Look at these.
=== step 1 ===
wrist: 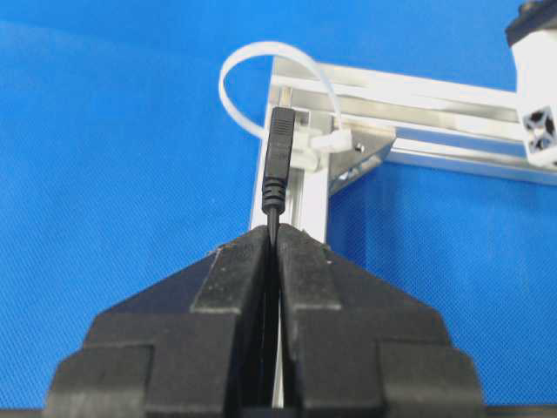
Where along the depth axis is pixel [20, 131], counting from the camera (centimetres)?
24.9 centimetres.
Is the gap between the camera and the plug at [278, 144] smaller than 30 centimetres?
Yes.
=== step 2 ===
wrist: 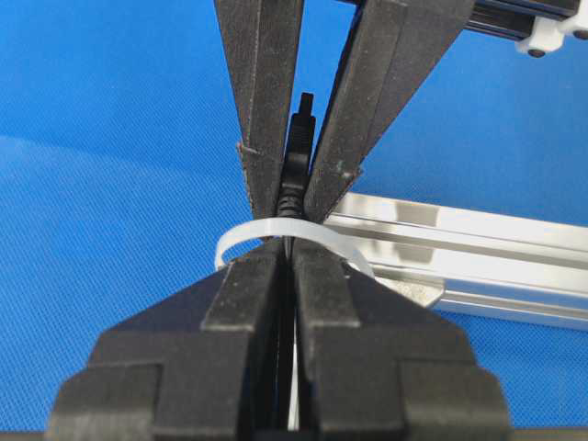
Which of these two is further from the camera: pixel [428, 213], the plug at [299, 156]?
Pixel [428, 213].
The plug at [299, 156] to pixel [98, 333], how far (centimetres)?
9.8 centimetres.
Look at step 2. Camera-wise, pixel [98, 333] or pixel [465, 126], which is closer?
Pixel [98, 333].
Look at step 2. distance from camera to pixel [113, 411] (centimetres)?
6.7 centimetres.
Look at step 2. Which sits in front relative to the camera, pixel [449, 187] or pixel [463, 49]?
Pixel [449, 187].
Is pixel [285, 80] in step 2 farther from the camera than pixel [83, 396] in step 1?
Yes.
